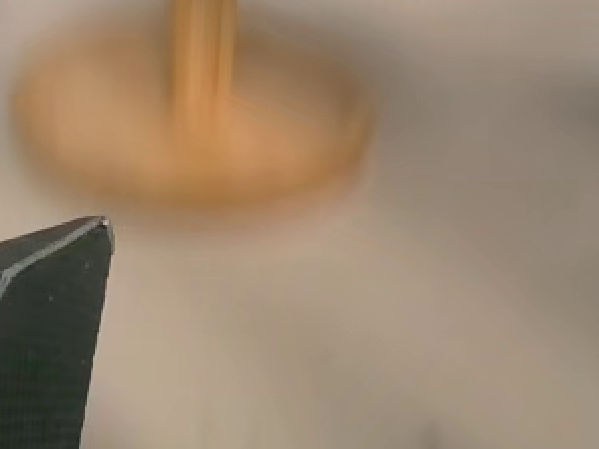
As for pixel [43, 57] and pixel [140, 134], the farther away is pixel [43, 57].
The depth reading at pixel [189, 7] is twenty-four centimetres.
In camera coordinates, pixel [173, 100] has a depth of twenty-six centimetres.
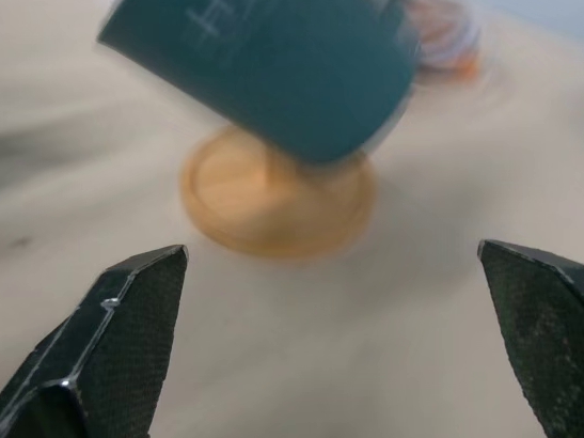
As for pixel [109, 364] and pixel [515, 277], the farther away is pixel [515, 277].
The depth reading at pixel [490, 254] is ten centimetres.
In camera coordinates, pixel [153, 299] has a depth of eight centimetres.
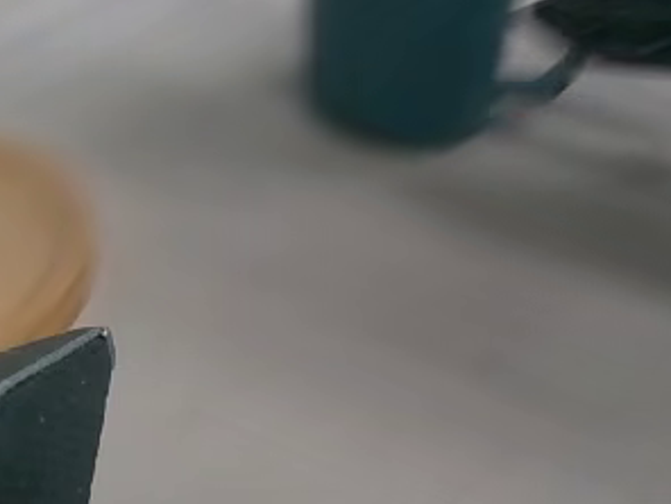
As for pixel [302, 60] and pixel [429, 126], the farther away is pixel [302, 60].
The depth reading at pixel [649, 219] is twenty-nine centimetres.
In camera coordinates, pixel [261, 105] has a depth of thirty-four centimetres.
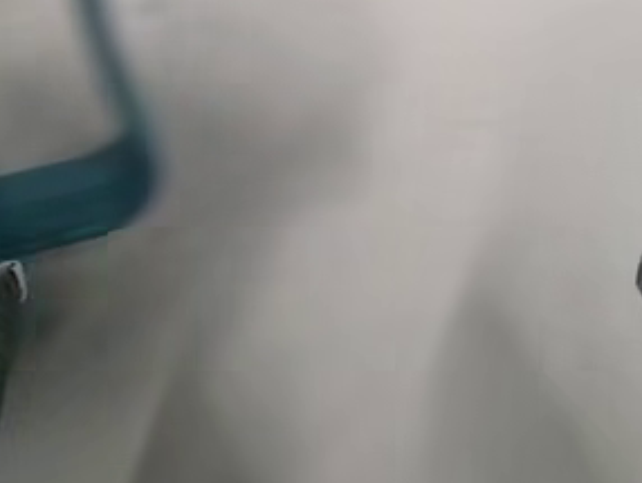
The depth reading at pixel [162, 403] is twelve centimetres.
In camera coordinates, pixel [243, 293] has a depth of fourteen centimetres.
